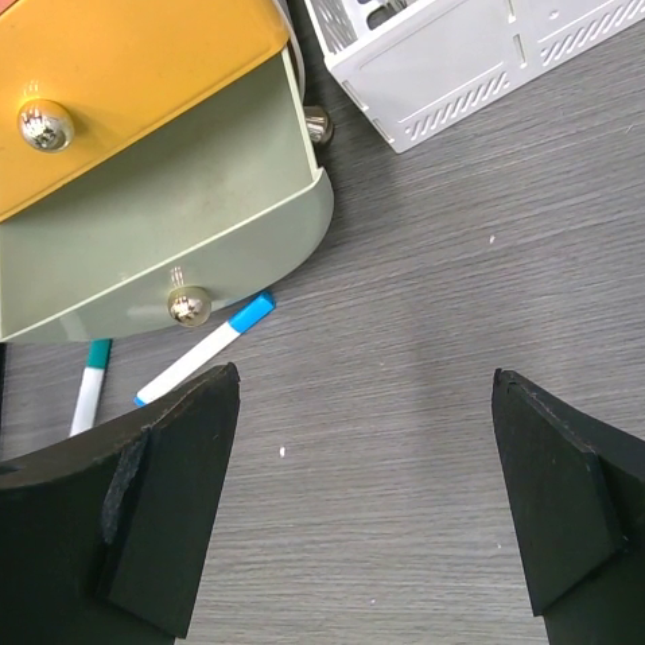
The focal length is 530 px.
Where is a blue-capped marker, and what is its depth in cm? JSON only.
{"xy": [263, 304], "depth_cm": 32.7}
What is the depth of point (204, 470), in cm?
12.3
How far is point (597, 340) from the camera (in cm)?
25.4
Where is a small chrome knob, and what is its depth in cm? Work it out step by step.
Position in the image: (47, 129)
Endpoints: (45, 100), (45, 151)
Apparent span = 151 − 100 = 51 px
Physical span ≈ 2.2 cm
Distance = focal length × physical span / apparent span = 530 × 2.2 / 51 = 22.9 cm
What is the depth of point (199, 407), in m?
0.120
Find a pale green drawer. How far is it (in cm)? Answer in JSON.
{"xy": [217, 204], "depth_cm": 33.8}
